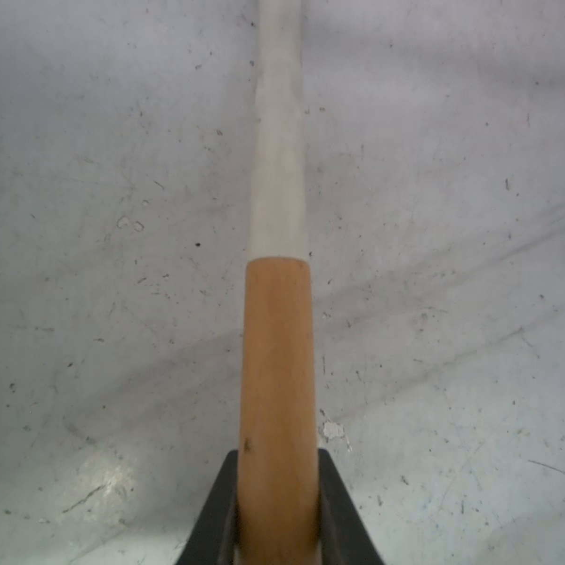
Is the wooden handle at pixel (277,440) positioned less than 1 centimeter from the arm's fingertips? no
